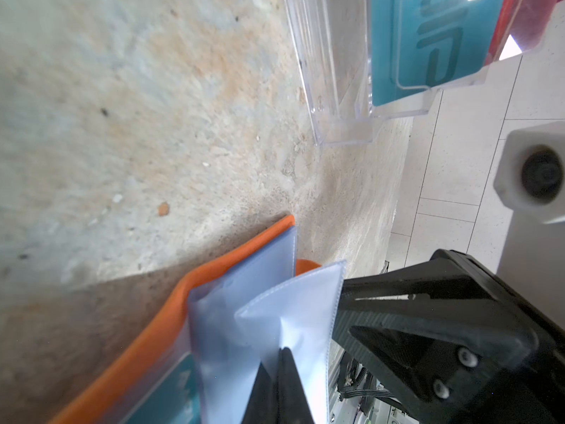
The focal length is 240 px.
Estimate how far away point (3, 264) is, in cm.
4.3
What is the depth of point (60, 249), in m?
0.049
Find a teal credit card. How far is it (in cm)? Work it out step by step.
Position in the image: (431, 36)
Edges: (371, 52), (487, 52)
Apparent span = 487 - 371 = 116 px
Actual span ~ 5.7 cm
Depth = focal length * actual span / apparent span = 240 * 5.7 / 116 = 11.8 cm
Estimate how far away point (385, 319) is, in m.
0.111
